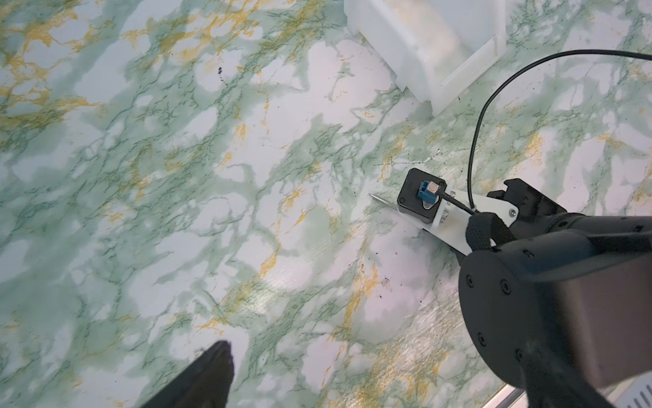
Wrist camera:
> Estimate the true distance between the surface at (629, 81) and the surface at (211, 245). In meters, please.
about 0.567 metres
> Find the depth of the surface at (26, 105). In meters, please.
about 0.360 metres
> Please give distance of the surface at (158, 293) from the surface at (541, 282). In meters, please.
about 0.341 metres
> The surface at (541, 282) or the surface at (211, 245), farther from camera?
the surface at (211, 245)
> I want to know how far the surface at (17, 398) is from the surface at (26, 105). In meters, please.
about 0.265 metres
